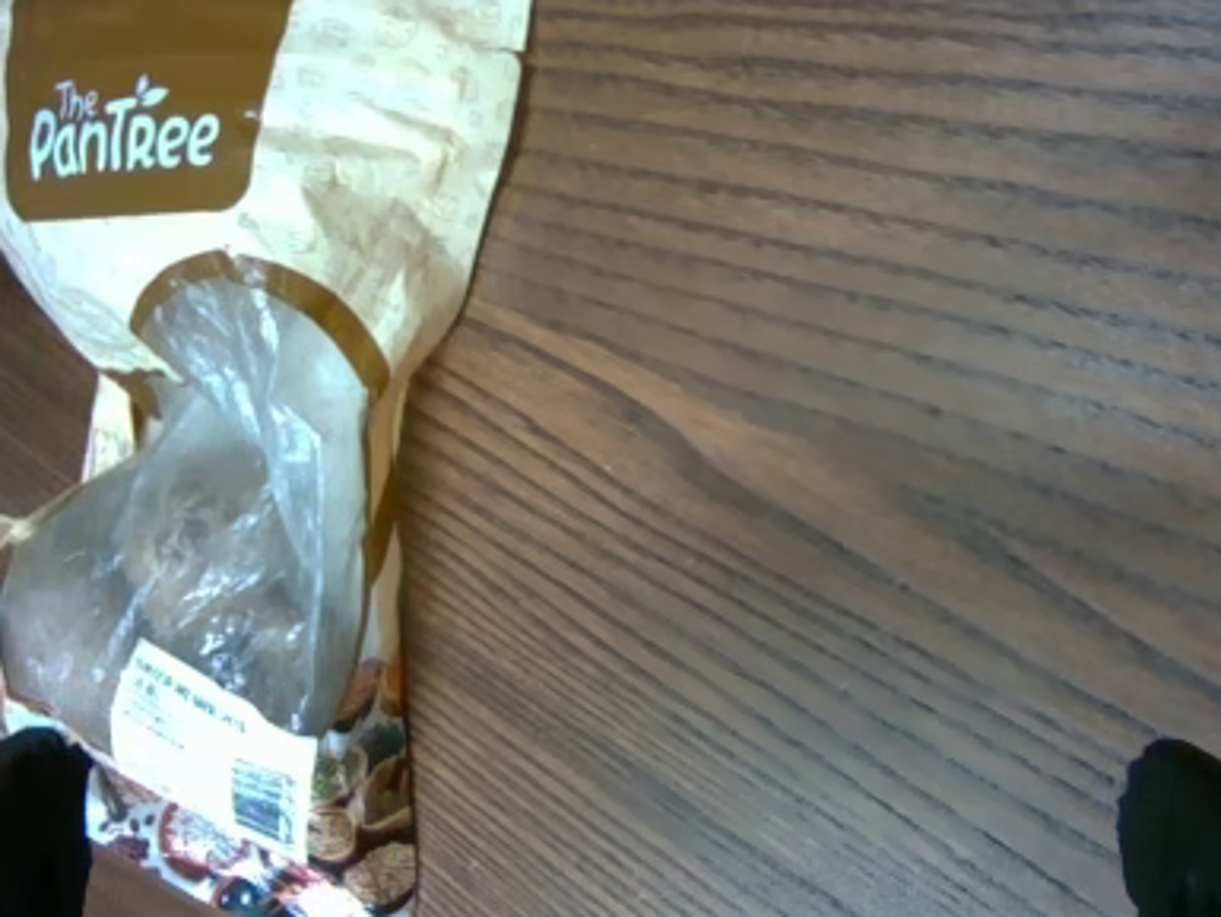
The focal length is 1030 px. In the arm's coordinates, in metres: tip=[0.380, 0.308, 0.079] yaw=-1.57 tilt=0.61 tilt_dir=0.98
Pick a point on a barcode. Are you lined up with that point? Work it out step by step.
Barcode: at (264, 785)
Going straight down, the gripper lands at: (895, 576)
Error right in the picture: about -0.123 m
Error up in the picture: about -0.056 m
Picture right, in the arm's axes = (cos(yaw), sin(yaw)) = (cos(-1.57), sin(-1.57)) = (0.001, -1.000)
Picture up, in the arm's axes = (-sin(yaw), cos(yaw)) = (1.000, 0.001)
Move = error right * picture right + error up * picture up = -0.123 * (0.001, -1.000) + (-0.056) * (1.000, 0.001) = (-0.056, 0.123) m
New position = tip + move = (0.380, 0.308) + (-0.056, 0.123) = (0.324, 0.431) m
Length of the move = sqrt((-0.056)^2 + 0.123^2) = 0.135 m
Lined up (within 0.02 m)? 0.135 >= 0.02, so no
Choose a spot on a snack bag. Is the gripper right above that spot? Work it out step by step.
Snack bag: at (214, 87)
Going straight down, the gripper lands at: (895, 576)
Error right in the picture: about -0.121 m
Error up in the picture: about 0.084 m
Picture right, in the arm's axes = (cos(yaw), sin(yaw)) = (cos(-1.57), sin(-1.57)) = (0.001, -1.000)
Picture up, in the arm's axes = (-sin(yaw), cos(yaw)) = (1.000, 0.001)
Move = error right * picture right + error up * picture up = -0.121 * (0.001, -1.000) + 0.084 * (1.000, 0.001) = (0.084, 0.121) m
New position = tip + move = (0.380, 0.308) + (0.084, 0.121) = (0.464, 0.429) m
Length of the move = sqrt(0.084^2 + 0.121^2) = 0.147 m
Lined up (within 0.02 m)? 0.147 >= 0.02, so no
